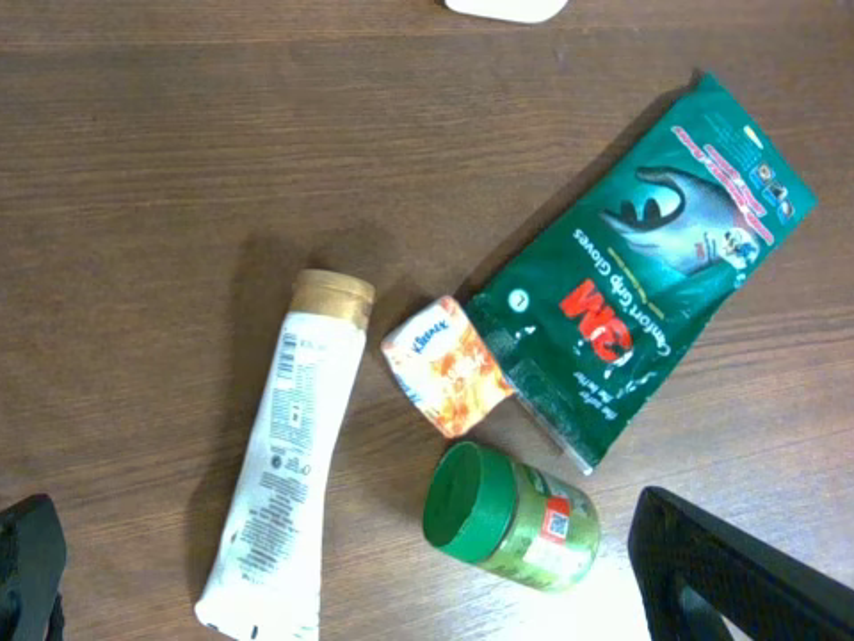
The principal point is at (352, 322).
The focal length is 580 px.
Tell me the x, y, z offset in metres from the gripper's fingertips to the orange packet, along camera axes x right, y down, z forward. [0.057, -0.009, 0.258]
